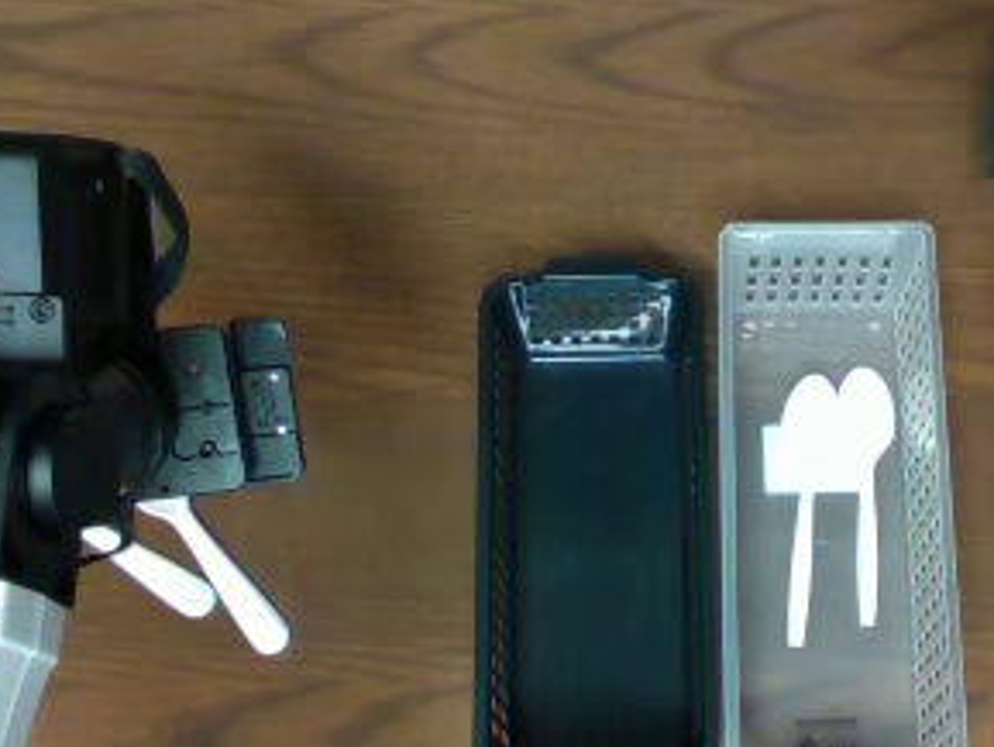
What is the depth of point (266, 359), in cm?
63.0
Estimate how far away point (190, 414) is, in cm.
60.4
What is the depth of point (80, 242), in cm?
49.4
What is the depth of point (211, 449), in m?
0.61
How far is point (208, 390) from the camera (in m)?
0.60
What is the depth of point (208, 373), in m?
0.60
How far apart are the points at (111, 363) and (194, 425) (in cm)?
5.8
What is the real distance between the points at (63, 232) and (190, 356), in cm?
11.7
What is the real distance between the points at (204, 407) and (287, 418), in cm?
3.6
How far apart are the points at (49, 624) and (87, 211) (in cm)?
13.5
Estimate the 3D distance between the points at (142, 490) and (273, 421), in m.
0.06
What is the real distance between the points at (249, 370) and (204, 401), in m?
0.03
